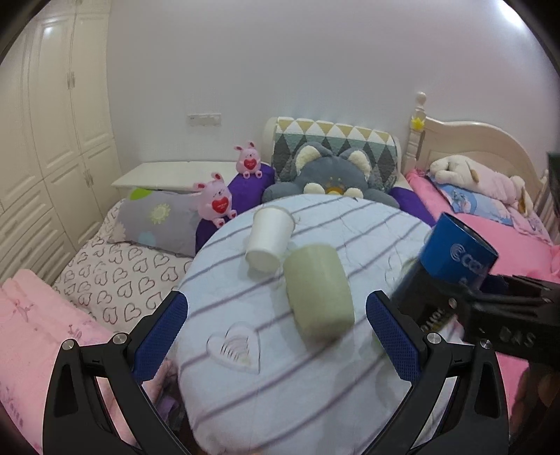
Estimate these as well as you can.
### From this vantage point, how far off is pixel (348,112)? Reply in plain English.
Pixel (348,112) sits 1.024m from the camera.

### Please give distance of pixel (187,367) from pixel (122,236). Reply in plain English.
The segment joining pixel (187,367) and pixel (122,236) has a length of 1.055m.

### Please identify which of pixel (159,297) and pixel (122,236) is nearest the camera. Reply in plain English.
When pixel (159,297) and pixel (122,236) are compared by distance to the camera, the closer is pixel (159,297).

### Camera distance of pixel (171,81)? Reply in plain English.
Relative to the camera, pixel (171,81) sits at a depth of 1.045m.

